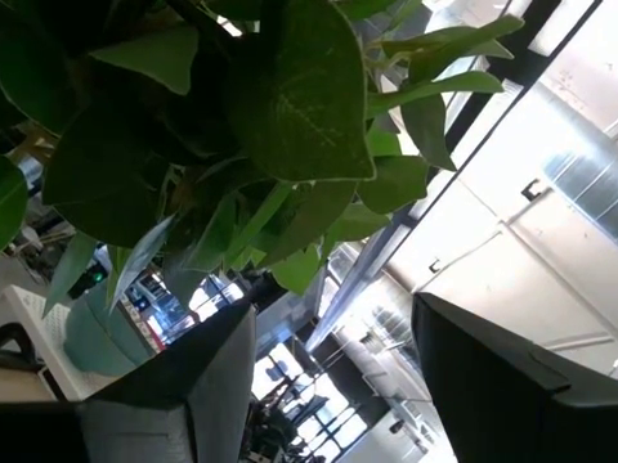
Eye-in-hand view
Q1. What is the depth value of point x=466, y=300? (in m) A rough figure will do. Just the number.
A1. 3.9

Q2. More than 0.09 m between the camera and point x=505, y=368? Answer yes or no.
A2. no

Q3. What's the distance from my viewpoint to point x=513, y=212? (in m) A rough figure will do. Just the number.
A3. 3.0

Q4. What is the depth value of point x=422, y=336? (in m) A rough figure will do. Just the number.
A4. 0.1

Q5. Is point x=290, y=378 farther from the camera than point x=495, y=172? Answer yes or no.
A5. yes

